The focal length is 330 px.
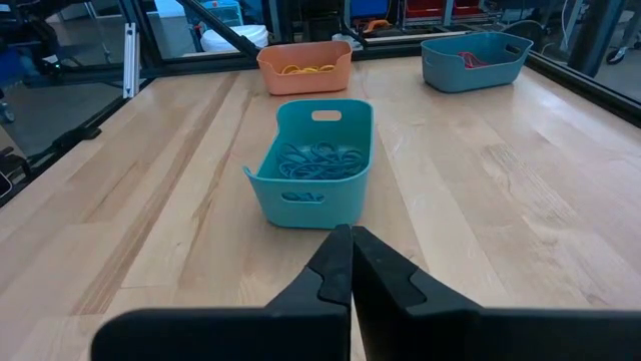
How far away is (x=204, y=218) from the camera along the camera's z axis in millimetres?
307

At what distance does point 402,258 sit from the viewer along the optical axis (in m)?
0.080

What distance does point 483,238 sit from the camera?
262mm

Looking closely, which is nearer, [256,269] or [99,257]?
[256,269]

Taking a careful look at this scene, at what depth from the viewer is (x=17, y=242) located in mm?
298

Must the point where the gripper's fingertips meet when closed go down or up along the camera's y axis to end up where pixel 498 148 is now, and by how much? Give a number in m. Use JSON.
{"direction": "up", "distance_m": 0.058}

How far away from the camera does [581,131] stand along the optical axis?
0.383 m

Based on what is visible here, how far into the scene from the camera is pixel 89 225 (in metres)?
0.310

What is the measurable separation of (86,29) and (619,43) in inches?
215.99

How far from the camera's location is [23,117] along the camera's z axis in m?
2.582

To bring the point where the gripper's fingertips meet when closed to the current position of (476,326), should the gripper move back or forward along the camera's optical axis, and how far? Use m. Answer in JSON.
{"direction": "back", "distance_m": 0.073}

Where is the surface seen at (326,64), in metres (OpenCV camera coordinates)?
(0.010, -0.217, 0.593)

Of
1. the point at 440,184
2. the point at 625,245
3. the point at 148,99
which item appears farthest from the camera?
the point at 148,99

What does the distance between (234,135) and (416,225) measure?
0.898ft

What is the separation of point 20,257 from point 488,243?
1.307 feet

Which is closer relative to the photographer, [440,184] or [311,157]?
[440,184]

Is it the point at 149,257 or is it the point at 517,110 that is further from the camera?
the point at 517,110

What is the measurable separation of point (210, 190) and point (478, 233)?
0.260m

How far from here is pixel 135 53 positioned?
619mm

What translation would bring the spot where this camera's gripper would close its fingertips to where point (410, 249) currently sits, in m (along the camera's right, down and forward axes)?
(0.061, 0.034, 0.150)

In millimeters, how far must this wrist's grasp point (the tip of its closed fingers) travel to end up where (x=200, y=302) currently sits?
170

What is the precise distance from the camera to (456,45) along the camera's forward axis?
21.63 inches

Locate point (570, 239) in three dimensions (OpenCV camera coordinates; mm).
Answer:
(197, 44, 254)

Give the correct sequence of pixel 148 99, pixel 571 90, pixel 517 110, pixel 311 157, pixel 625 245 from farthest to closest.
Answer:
pixel 148 99, pixel 571 90, pixel 517 110, pixel 311 157, pixel 625 245

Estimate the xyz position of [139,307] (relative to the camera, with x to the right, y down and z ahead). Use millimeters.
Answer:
(-131, 90, 233)

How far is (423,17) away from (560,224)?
3.816 metres
